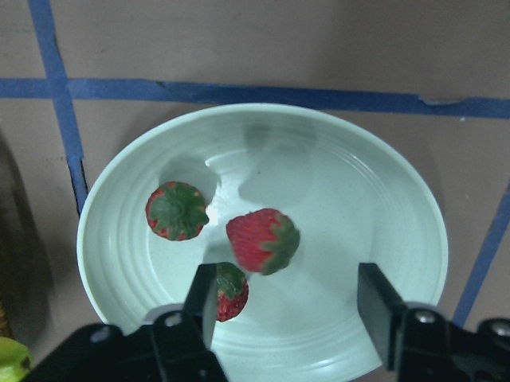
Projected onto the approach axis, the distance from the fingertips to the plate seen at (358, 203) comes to 43 mm.
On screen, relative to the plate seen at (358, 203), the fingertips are lower.
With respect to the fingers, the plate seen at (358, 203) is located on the right.
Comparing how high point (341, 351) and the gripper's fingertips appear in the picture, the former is lower.
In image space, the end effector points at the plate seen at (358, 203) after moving up.
